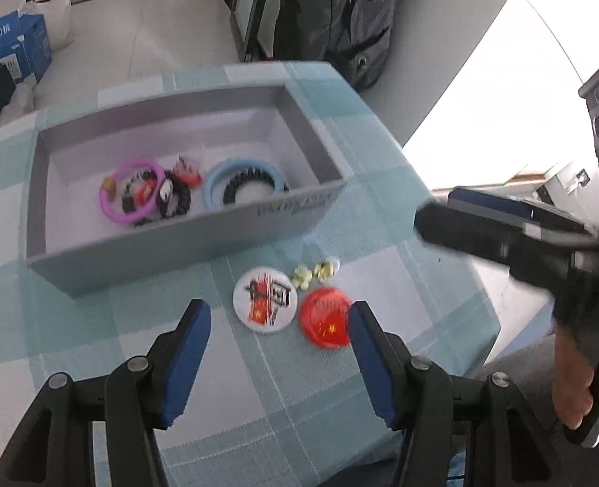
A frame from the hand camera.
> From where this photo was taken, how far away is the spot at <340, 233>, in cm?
Around 22.1 centimeters.
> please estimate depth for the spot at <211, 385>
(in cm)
Around 15.0 centimeters.
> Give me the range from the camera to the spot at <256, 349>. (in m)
Around 0.168 meters.
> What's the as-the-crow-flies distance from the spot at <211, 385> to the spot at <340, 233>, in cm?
Around 14.3 centimeters.
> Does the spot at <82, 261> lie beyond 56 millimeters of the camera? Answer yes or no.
Yes.
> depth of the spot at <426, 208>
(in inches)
Around 4.1 inches.
